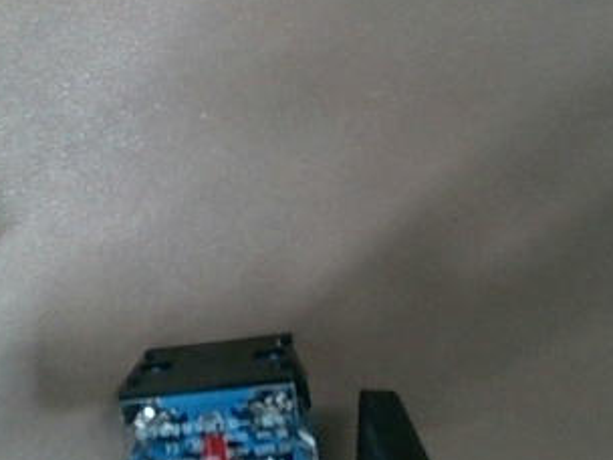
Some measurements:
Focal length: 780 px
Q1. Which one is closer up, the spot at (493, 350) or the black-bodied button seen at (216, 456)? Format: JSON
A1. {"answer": "black-bodied button seen at (216, 456)"}

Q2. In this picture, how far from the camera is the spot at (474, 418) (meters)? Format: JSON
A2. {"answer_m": 0.174}

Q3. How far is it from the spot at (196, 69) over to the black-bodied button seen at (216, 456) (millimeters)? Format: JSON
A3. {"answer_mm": 76}

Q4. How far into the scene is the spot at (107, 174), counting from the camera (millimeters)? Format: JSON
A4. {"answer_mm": 163}

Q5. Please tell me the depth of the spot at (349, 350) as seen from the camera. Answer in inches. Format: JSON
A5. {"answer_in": 6.7}

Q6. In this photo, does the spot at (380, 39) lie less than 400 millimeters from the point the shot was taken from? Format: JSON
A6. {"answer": true}

